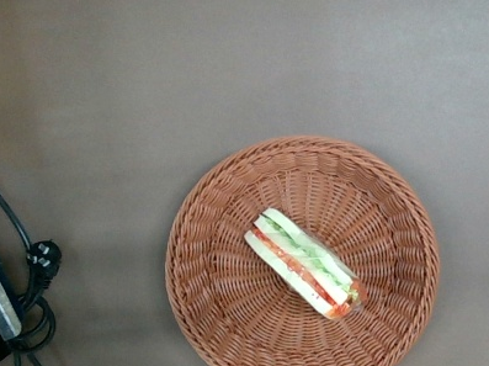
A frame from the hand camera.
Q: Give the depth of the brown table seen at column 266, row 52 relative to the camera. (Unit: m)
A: Close to 0.519 m.
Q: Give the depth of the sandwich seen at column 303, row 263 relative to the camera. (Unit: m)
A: Close to 0.465 m.
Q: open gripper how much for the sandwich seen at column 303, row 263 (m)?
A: I'd put it at 0.052 m.
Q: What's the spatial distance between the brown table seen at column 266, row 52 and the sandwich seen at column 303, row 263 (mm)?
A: Roughly 236 mm.
